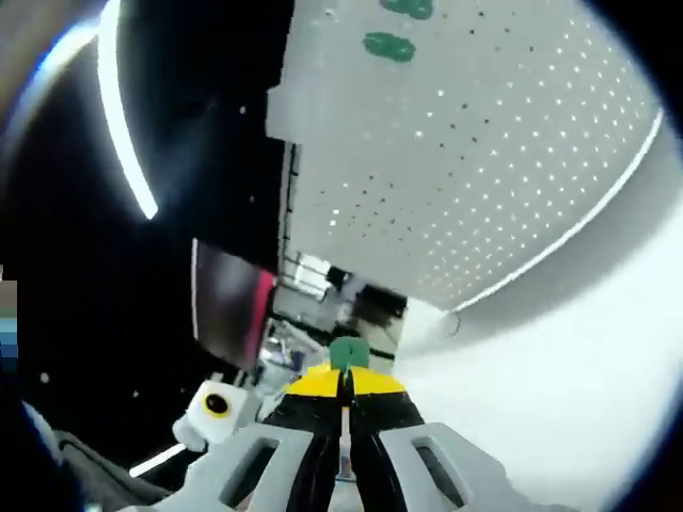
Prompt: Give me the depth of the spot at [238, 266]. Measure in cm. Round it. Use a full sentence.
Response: From the lens, the spot at [238, 266] is about 68 centimetres away.

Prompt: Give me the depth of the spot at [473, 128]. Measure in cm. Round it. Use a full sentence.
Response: From the lens, the spot at [473, 128] is about 17 centimetres away.

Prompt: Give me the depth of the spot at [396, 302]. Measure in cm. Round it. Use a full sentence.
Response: From the lens, the spot at [396, 302] is about 267 centimetres away.

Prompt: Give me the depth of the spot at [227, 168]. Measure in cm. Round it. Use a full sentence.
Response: From the lens, the spot at [227, 168] is about 238 centimetres away.

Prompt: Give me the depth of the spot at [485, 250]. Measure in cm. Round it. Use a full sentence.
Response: From the lens, the spot at [485, 250] is about 29 centimetres away.

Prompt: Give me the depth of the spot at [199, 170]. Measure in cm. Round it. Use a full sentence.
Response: From the lens, the spot at [199, 170] is about 193 centimetres away.

